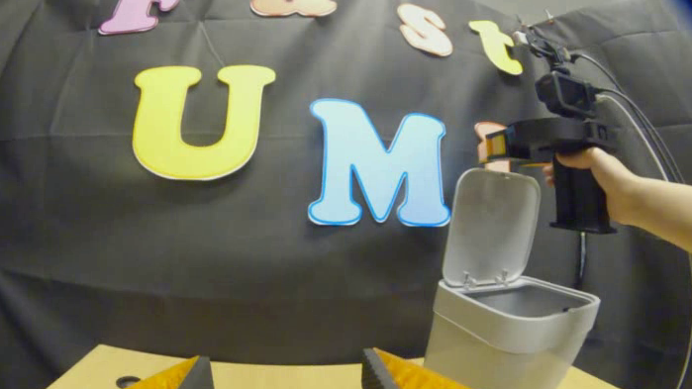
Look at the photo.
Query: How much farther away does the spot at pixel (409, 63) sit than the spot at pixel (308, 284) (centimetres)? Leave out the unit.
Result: 22
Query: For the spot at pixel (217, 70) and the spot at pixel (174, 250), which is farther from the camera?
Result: spot at pixel (217, 70)
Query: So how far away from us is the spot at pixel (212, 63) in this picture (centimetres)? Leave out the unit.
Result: 71
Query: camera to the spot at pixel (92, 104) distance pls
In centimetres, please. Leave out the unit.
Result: 57
